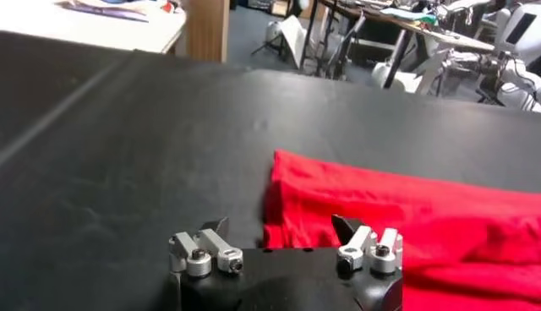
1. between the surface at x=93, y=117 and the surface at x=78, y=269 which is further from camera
the surface at x=93, y=117
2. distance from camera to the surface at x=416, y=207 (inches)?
approximately 11.1 inches
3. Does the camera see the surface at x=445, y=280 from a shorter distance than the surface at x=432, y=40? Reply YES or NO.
YES
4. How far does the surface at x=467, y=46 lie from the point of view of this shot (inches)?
approximately 55.5 inches
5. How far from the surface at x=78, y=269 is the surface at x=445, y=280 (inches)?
approximately 10.6 inches
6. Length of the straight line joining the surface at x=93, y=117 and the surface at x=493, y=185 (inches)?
approximately 20.5 inches
